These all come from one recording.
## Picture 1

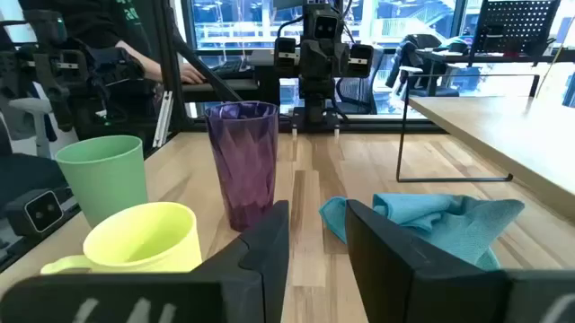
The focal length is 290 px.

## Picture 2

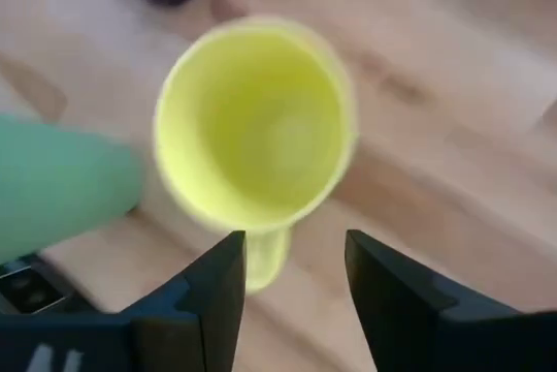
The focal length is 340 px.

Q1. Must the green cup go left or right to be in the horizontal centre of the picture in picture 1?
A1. Right.

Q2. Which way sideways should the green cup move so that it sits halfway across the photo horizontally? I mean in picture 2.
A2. Right.

